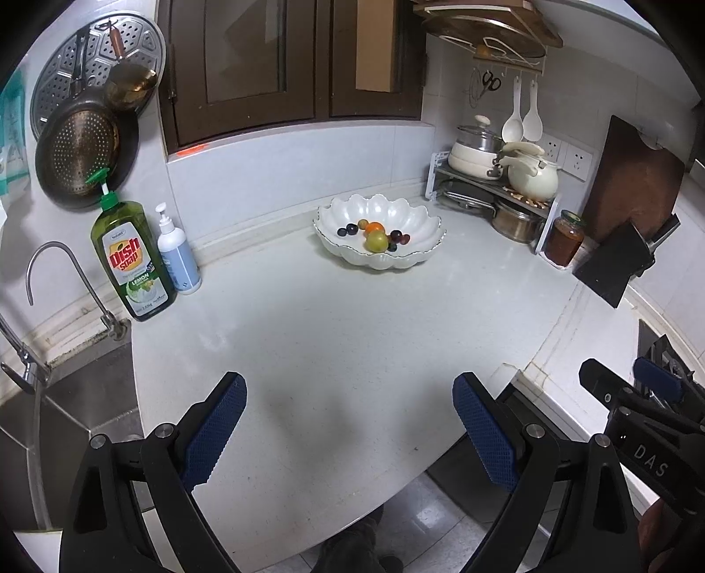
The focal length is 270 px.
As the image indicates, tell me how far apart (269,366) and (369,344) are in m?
0.154

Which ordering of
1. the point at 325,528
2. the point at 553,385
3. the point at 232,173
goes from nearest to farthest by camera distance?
the point at 325,528
the point at 553,385
the point at 232,173

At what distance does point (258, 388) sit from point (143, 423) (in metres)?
0.195

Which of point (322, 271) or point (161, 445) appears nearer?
point (161, 445)

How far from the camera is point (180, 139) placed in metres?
0.417

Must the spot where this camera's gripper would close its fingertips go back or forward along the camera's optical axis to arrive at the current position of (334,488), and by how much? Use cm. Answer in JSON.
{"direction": "forward", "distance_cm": 12.3}

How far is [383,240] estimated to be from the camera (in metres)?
0.545

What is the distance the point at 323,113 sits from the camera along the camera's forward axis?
0.572m

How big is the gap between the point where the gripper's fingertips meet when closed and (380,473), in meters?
0.220

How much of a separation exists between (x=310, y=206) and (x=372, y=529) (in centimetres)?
101.9

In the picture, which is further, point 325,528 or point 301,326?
point 301,326

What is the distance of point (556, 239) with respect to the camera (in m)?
0.567

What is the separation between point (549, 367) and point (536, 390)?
56mm

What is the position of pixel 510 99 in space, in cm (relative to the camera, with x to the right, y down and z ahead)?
(46.4, -57.7, 51.8)

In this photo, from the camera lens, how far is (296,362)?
0.381m

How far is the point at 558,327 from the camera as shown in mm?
432

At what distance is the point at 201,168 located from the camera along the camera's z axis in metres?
0.434

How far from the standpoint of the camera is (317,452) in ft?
0.940

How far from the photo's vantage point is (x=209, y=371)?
35.9cm

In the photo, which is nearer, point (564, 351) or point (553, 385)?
point (553, 385)

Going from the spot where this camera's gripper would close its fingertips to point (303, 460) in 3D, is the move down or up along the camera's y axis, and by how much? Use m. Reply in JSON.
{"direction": "down", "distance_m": 0.156}

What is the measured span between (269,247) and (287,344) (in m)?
0.288

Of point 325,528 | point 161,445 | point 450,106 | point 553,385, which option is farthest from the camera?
point 450,106

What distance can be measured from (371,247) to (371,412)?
34.0 centimetres

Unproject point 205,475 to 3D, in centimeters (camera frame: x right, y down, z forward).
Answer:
(-4.7, 5.8, 6.6)

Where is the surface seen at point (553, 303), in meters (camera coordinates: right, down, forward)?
(0.462, 0.008, 0.487)

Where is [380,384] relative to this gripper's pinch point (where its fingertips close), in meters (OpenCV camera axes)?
(0.043, 0.082, 0.227)
